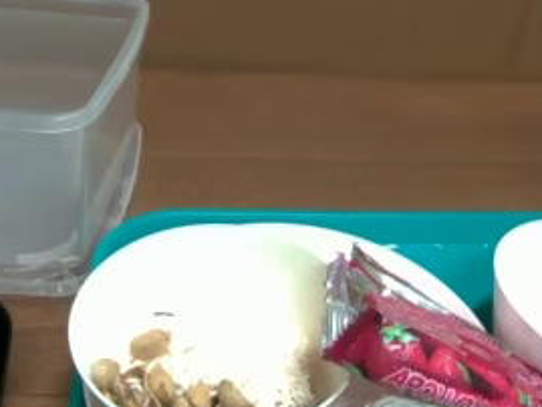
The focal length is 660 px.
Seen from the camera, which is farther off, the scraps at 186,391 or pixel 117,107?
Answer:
Probably pixel 117,107.
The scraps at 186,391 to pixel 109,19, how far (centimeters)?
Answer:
Close to 26.6 cm.
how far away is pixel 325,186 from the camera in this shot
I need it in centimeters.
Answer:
I'd say 45.8 cm.
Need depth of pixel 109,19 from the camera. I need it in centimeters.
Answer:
Depth: 42.5 cm.
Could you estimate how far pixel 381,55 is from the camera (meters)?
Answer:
About 0.621 m.
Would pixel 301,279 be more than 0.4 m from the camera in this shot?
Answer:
No
